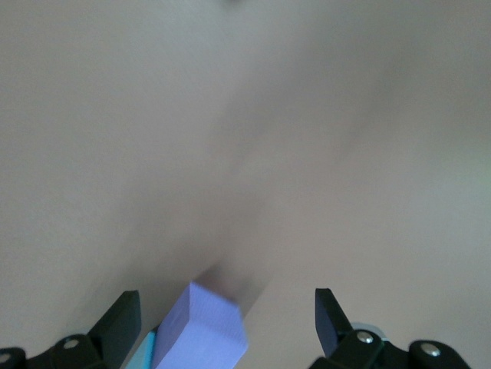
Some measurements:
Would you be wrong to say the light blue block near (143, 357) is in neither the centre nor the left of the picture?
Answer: yes
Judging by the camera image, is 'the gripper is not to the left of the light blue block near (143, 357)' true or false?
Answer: true
